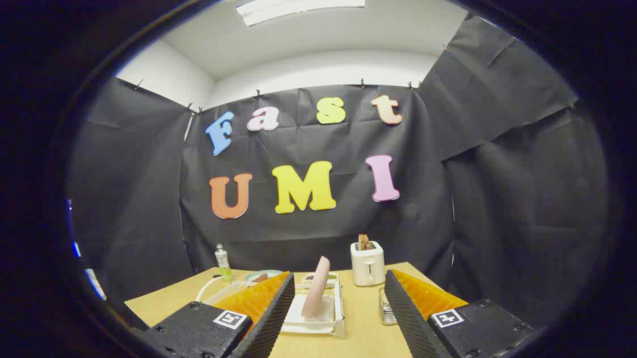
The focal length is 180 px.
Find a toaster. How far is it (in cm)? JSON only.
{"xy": [367, 263], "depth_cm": 64.5}
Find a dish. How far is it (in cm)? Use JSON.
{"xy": [263, 275], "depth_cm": 78.5}
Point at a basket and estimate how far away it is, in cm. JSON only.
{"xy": [387, 311], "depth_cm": 35.6}
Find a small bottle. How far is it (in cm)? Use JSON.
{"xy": [223, 262], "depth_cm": 67.5}
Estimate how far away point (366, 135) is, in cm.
108.3
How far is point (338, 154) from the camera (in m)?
1.076
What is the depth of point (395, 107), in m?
1.107
